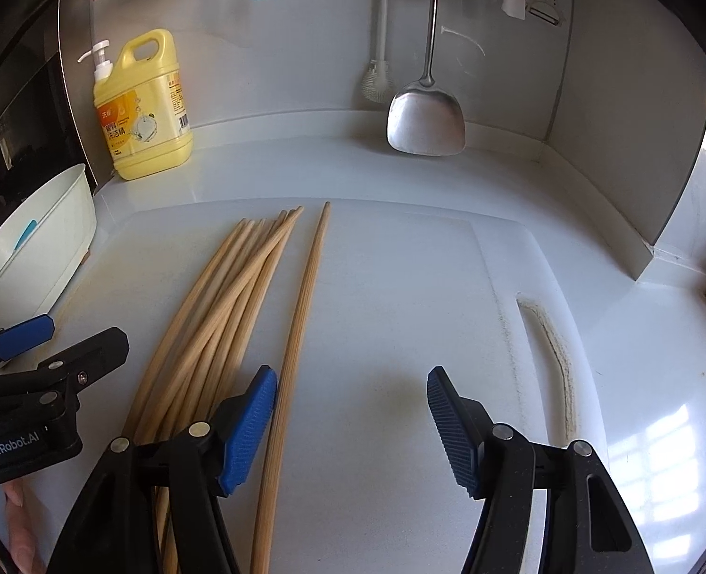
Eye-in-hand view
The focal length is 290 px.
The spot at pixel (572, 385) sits 121 millimeters from the camera.
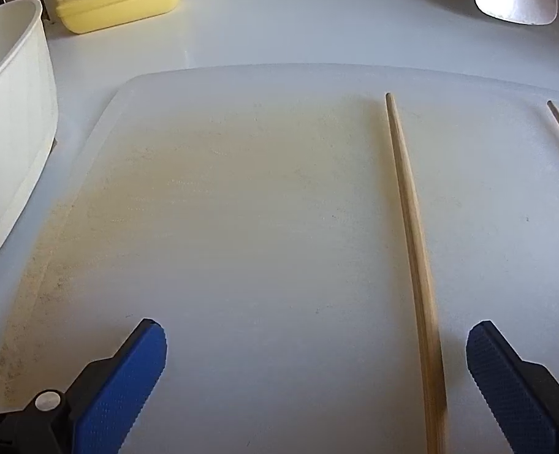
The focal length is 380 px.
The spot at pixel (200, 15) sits 296 millimeters from the camera.
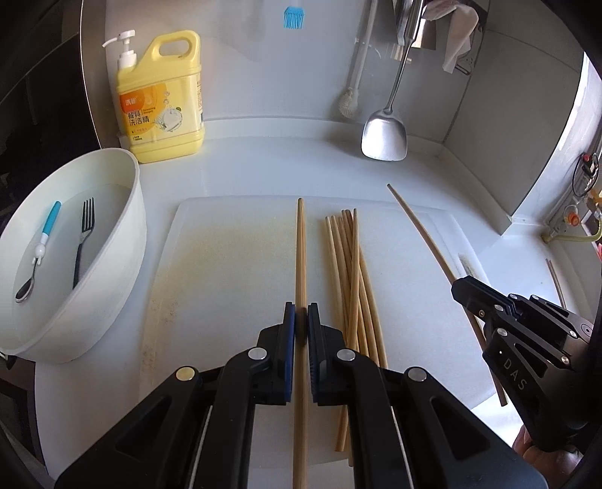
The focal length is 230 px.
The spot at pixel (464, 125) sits 378 millimeters from the camera.
